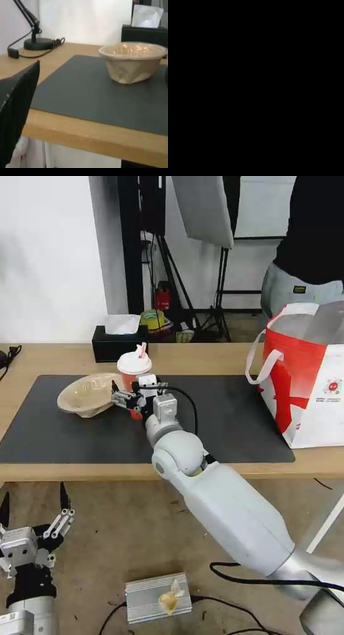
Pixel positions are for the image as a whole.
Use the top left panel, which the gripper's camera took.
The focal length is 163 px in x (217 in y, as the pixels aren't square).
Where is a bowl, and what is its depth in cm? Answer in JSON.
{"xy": [133, 61], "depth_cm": 40.0}
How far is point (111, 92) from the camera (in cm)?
40.4
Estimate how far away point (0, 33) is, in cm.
101.6
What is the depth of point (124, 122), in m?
0.300
